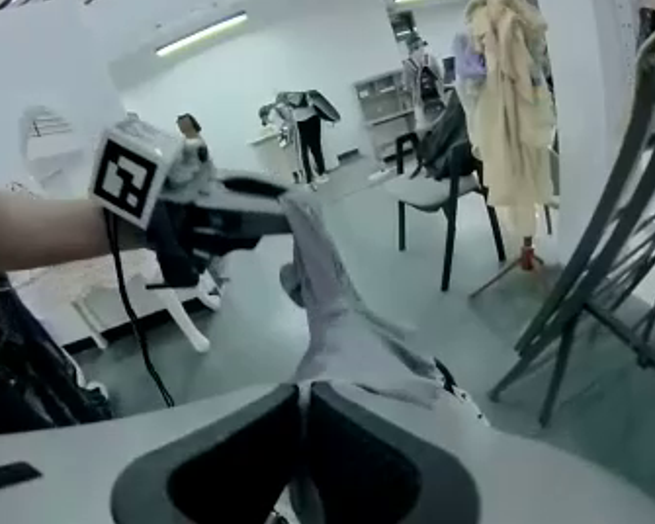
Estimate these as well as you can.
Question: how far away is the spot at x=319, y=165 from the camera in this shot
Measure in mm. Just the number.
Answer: 3402

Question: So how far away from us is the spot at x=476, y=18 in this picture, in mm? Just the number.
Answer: 589

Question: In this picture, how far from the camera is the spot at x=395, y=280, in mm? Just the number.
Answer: 1502

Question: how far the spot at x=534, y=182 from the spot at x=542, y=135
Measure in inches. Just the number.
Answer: 5.9

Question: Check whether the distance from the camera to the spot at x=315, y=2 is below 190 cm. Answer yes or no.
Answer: No.

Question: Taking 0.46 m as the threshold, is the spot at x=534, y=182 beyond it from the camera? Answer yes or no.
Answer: Yes.

